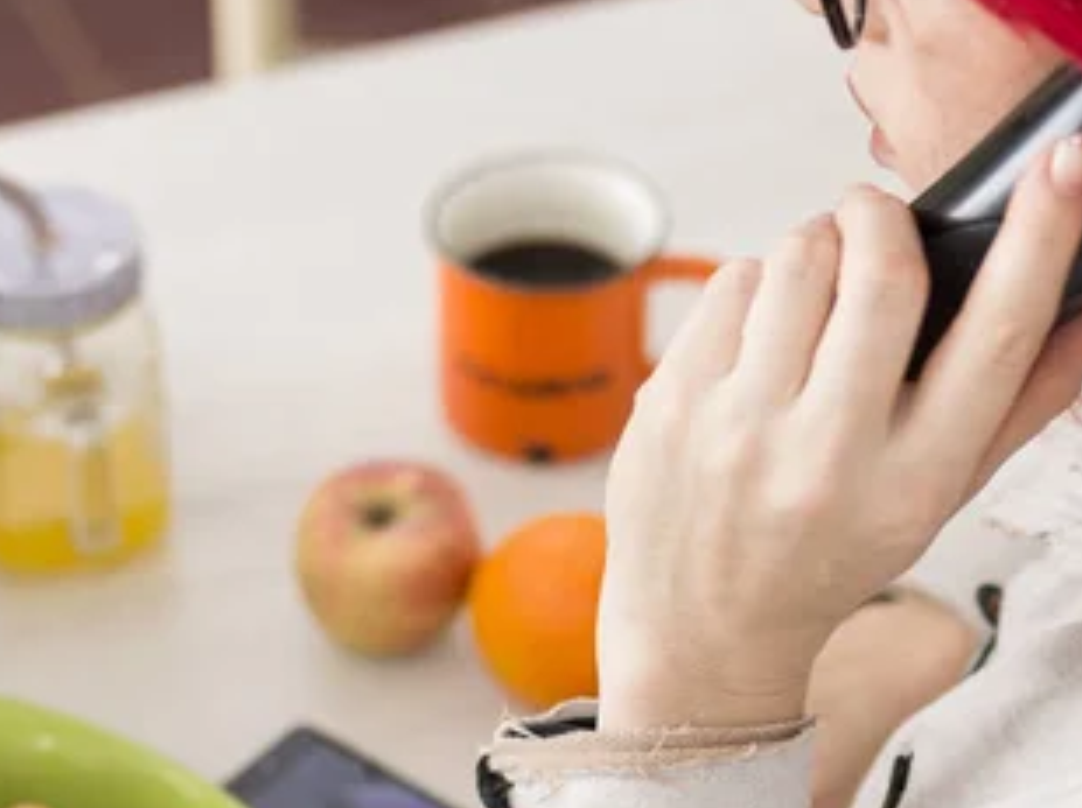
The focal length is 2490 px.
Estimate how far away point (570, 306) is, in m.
1.219
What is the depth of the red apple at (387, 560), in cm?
111.9
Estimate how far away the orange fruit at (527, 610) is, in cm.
108.1
